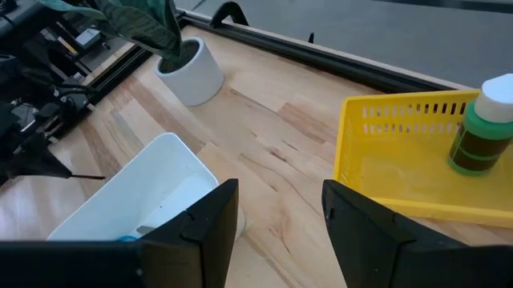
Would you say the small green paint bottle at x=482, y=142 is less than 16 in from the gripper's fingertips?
yes
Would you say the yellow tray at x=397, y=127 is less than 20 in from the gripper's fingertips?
yes
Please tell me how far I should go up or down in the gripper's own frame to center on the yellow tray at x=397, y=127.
0.9 in down
